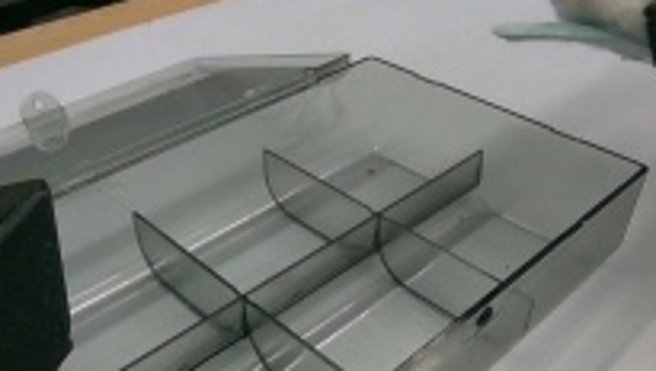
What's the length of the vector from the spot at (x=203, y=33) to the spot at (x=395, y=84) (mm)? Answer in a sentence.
As the crow flies, the spot at (x=203, y=33) to the spot at (x=395, y=84) is 199 mm.

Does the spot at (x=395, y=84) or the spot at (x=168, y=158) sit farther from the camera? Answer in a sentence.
Of the spot at (x=395, y=84) and the spot at (x=168, y=158), the more remote from the camera is the spot at (x=395, y=84).

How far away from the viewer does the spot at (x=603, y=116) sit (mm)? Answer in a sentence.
From the viewpoint of this photo, the spot at (x=603, y=116) is 361 mm away.

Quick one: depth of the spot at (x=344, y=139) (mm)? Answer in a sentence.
Looking through the camera, the spot at (x=344, y=139) is about 307 mm away.

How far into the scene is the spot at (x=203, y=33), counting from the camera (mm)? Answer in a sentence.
In camera coordinates, the spot at (x=203, y=33) has a depth of 449 mm.

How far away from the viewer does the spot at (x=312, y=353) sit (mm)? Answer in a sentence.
From where the picture was taken, the spot at (x=312, y=353) is about 186 mm away.

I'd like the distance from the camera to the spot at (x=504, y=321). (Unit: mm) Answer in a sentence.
Along the camera's viewing axis, the spot at (x=504, y=321) is 195 mm out.

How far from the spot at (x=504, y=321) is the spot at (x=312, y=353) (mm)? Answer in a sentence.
Between the spot at (x=312, y=353) and the spot at (x=504, y=321), the distance is 56 mm.

